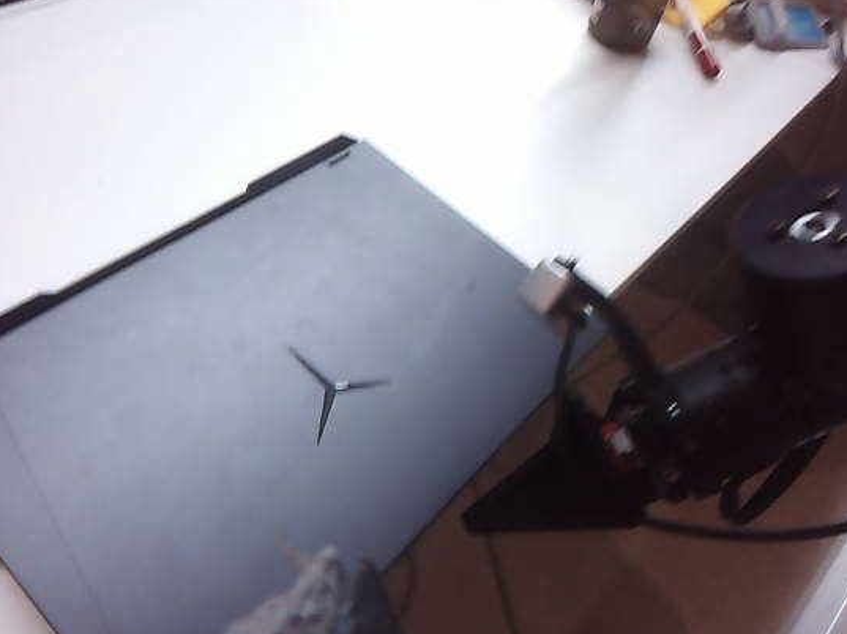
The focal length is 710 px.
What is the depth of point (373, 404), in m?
0.43
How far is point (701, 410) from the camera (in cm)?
32.6
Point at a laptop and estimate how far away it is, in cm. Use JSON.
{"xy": [294, 372], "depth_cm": 43.4}
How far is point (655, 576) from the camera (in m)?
1.21
